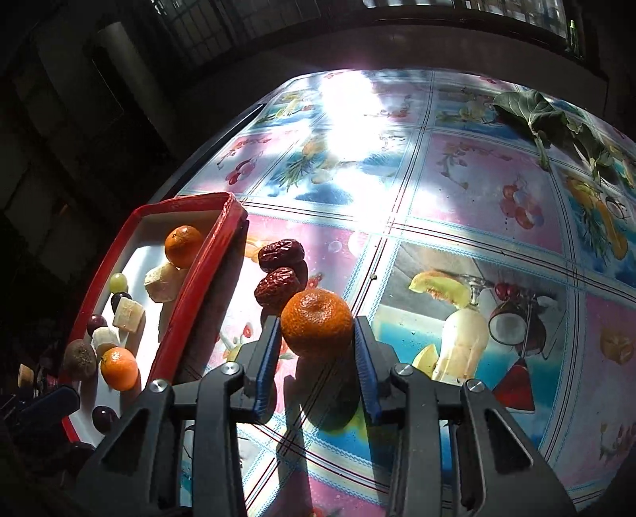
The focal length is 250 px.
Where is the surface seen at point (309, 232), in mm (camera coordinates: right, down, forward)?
(-4, -23, 183)

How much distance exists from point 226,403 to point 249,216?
7.16 inches

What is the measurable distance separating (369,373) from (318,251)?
0.104m

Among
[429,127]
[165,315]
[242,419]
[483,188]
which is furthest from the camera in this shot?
[429,127]

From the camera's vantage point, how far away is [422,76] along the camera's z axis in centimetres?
28.6

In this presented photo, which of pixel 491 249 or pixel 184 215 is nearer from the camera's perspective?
pixel 491 249

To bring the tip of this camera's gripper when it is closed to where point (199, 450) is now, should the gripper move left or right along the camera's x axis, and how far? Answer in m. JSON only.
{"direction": "left", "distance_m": 0.030}

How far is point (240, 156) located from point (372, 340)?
30.0 cm

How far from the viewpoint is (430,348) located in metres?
0.112

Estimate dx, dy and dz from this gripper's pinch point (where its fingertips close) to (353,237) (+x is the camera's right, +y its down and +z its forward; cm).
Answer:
(2.5, -5.4, 3.8)

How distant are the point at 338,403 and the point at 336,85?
1.459ft

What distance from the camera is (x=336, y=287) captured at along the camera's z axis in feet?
0.493

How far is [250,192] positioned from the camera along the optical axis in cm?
23.9

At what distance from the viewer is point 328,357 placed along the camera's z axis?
11.2 cm

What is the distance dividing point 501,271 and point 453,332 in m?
0.052

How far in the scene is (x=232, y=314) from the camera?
0.163 meters

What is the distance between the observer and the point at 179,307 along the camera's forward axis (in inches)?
5.49

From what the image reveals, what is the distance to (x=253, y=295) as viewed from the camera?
167mm

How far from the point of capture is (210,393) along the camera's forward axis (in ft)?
0.211

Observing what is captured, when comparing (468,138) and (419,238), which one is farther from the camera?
(468,138)

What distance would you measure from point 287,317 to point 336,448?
7.4cm

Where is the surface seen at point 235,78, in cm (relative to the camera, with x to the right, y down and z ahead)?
(-50.3, -115.3, 115.5)

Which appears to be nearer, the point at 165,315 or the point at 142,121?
the point at 165,315

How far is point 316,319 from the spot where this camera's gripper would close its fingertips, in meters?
0.021

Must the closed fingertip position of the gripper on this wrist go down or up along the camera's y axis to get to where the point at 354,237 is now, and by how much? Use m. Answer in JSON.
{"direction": "up", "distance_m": 0.054}

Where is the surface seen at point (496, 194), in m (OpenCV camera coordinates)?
(0.142, -0.053, 0.148)

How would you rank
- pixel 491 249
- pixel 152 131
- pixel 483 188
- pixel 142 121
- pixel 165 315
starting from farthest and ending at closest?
pixel 152 131 > pixel 142 121 > pixel 165 315 > pixel 483 188 > pixel 491 249
